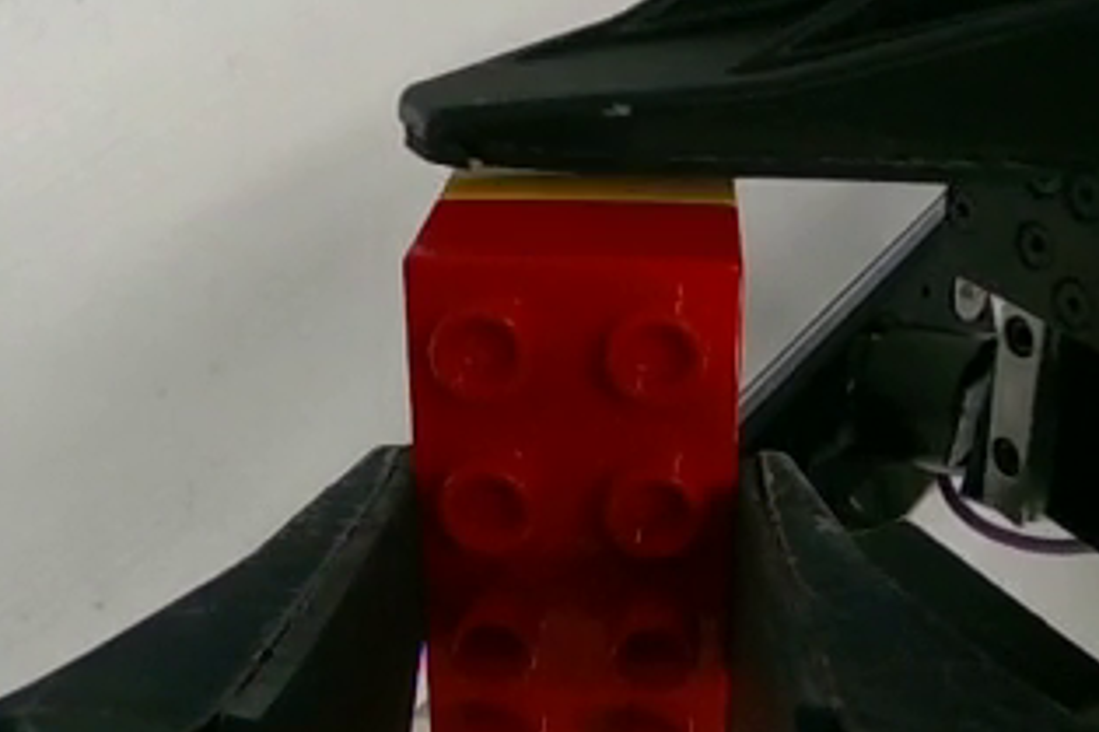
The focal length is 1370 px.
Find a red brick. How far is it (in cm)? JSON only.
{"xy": [575, 516], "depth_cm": 13.3}
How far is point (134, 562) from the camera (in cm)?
37.9
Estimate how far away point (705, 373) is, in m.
0.128
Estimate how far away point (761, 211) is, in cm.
55.6
